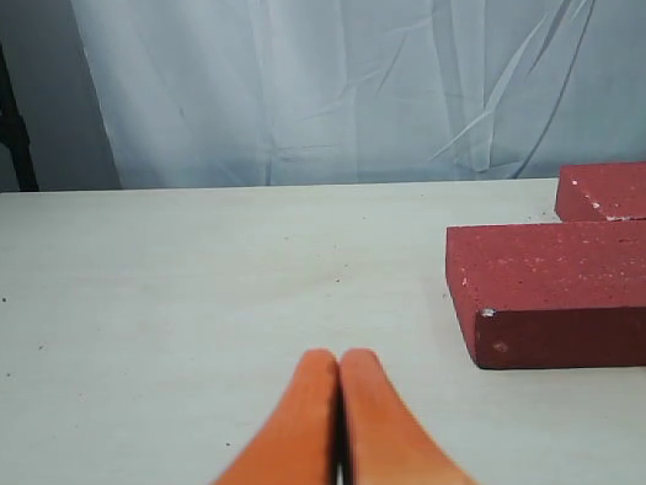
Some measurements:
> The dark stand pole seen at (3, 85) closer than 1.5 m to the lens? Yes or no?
Yes.
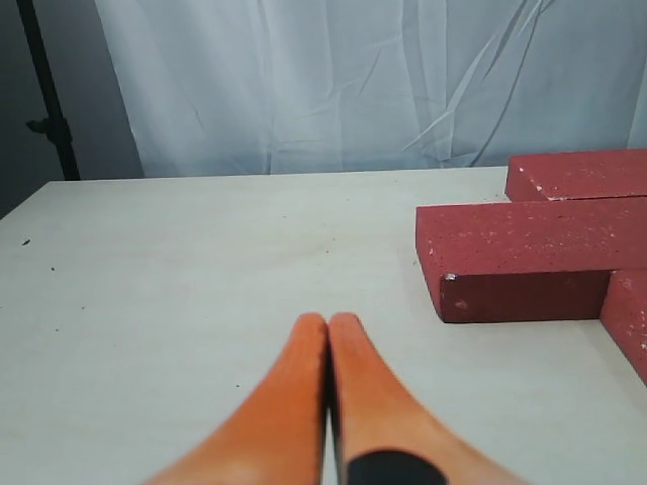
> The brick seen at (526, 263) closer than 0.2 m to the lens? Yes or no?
No.
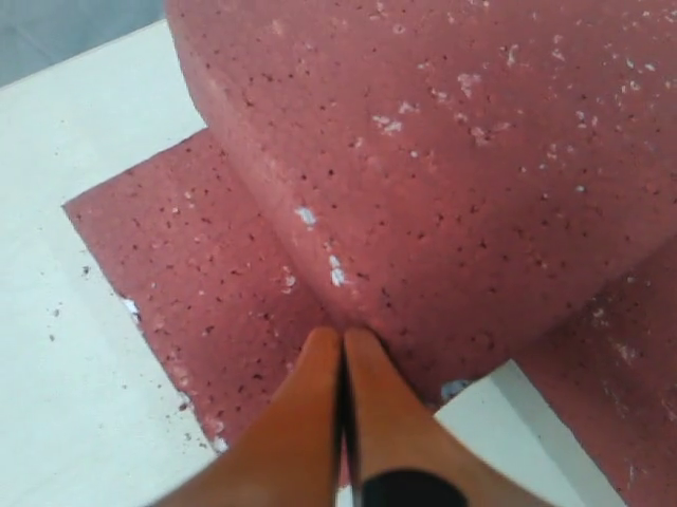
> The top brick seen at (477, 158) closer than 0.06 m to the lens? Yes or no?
No.
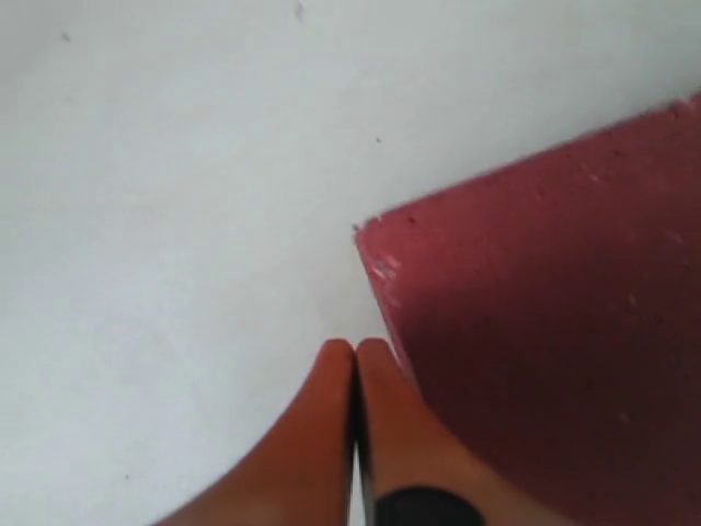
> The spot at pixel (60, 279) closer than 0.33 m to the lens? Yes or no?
Yes.
